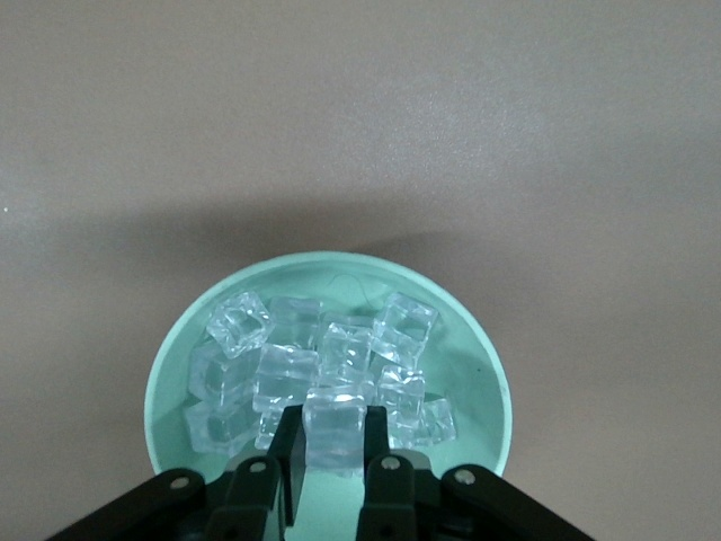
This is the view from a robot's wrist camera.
> Looking at this photo, what's the depth of the pale green bowl near (486, 360)? Roughly is fine.
16 cm.
> Judging from the image, how far is point (12, 335) from the pale green bowl near (486, 360)? Roughly is fine.
22 cm.
> Report the depth value at point (12, 335). Roughly is fine.
21 cm.
> Point (629, 206) and point (138, 494): which of them is farther from the lens?
Point (629, 206).
